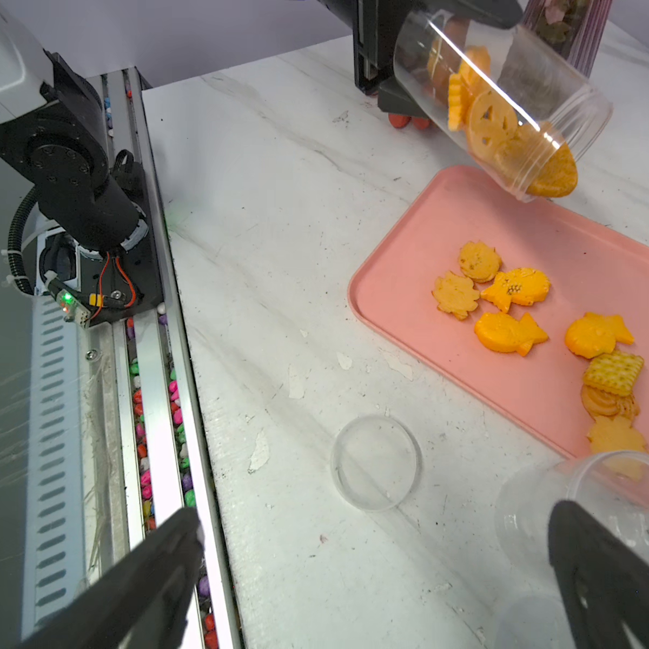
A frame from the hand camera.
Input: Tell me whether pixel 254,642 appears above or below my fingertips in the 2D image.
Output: below
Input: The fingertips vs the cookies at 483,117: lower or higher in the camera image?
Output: lower
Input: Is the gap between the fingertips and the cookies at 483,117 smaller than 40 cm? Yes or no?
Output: yes
